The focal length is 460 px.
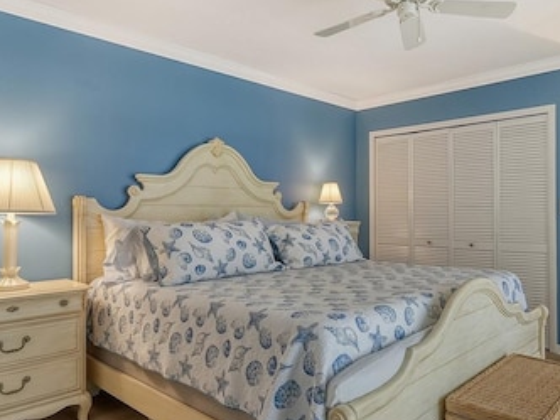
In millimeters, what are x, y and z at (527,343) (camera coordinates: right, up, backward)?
(1453, -783, -2516)

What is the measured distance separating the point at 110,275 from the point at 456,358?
2.05 meters

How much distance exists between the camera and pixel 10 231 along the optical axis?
2.63 meters

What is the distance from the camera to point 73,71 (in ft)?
10.1

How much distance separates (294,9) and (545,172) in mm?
2377

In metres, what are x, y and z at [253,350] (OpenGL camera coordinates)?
(-0.09, -0.53, -1.76)

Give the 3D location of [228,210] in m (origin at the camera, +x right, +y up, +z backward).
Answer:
(-0.39, 0.00, -3.73)

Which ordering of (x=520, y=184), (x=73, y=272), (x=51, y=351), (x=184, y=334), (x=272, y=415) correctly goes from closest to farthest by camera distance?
(x=272, y=415) < (x=184, y=334) < (x=51, y=351) < (x=73, y=272) < (x=520, y=184)

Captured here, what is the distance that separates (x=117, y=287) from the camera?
273cm

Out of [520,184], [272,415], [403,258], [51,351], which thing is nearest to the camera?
[272,415]

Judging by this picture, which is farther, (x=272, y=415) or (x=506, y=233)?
(x=506, y=233)

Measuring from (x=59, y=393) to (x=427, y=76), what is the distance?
3597 mm

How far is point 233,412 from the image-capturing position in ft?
6.10

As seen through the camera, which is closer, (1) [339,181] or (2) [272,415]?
(2) [272,415]

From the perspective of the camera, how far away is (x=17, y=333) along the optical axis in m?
2.48

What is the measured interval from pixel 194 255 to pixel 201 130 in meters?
1.35

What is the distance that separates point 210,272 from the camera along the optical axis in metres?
2.68

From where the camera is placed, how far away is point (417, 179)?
14.5 feet

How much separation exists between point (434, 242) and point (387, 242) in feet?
1.88

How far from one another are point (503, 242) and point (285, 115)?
2.26 m

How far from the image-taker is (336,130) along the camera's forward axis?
4.80m

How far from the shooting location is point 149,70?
340cm

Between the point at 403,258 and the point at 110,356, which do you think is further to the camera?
the point at 403,258
